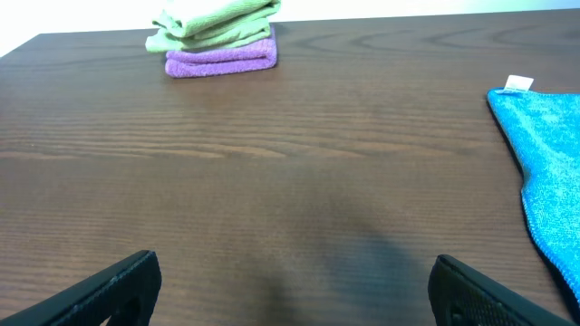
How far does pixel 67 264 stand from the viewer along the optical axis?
220 millimetres

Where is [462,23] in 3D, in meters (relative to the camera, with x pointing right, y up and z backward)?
(0.281, 0.233, -0.482)

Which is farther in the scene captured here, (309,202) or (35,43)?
(35,43)

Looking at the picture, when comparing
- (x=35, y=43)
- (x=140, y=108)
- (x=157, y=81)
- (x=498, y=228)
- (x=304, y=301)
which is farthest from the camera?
(x=35, y=43)

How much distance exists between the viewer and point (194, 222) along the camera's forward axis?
0.24m

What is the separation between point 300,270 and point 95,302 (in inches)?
6.07

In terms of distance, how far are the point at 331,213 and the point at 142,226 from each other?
155mm

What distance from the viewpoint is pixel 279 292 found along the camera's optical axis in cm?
19.5

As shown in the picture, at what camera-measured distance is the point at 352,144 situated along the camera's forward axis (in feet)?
0.96

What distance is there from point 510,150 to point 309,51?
11.59 inches

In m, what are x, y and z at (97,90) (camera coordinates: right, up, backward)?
(-0.271, 0.102, -0.405)

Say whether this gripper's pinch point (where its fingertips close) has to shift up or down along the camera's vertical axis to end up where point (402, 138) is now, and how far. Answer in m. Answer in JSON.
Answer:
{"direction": "up", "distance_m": 0.059}

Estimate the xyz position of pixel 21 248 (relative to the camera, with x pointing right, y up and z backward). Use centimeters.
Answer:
(-21.7, -6.8, -23.3)

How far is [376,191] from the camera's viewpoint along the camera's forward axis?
9.82 inches

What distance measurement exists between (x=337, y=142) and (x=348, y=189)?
0.202 ft

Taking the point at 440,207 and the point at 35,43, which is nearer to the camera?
the point at 440,207

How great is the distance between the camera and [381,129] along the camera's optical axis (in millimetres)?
306

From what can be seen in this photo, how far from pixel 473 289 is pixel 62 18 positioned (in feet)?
2.52

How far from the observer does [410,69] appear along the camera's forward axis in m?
0.39

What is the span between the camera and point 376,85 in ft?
1.20

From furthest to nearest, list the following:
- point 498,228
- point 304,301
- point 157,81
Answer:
point 157,81
point 498,228
point 304,301

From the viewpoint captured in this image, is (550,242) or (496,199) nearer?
(550,242)

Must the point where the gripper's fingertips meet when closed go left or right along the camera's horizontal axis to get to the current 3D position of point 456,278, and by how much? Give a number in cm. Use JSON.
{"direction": "right", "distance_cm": 4.6}

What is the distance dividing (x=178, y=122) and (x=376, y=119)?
0.22 m

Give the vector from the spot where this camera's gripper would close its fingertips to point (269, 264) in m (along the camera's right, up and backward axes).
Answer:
(-0.015, -0.039, -0.115)

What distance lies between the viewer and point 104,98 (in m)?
0.39

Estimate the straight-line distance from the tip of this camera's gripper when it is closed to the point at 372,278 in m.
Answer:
0.12
